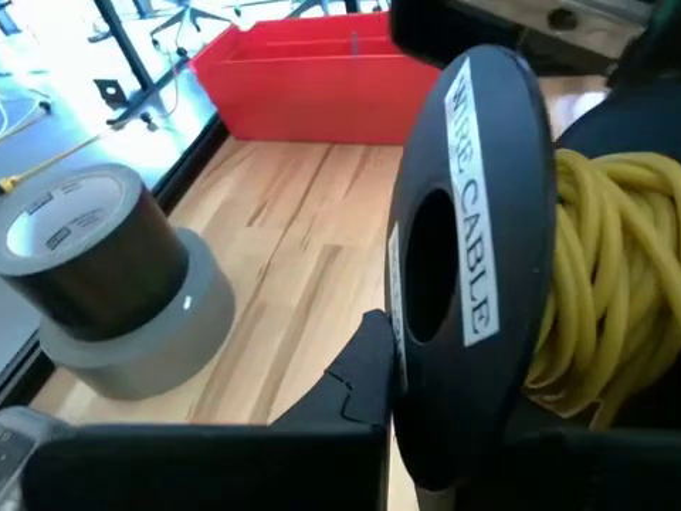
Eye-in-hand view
the surface at <485, 249> distance to camera: 60 mm
the surface at <39, 154> distance to camera: 2611 mm
the surface at <446, 383> distance to camera: 65 mm
the surface at <206, 58> distance to camera: 515 mm
the surface at <264, 385> distance to camera: 326 mm
the surface at <33, 169> distance to camera: 2462 mm
depth at the surface at <187, 284>: 338 mm
measured distance the surface at <206, 58> to the surface at <446, 383>: 535 mm
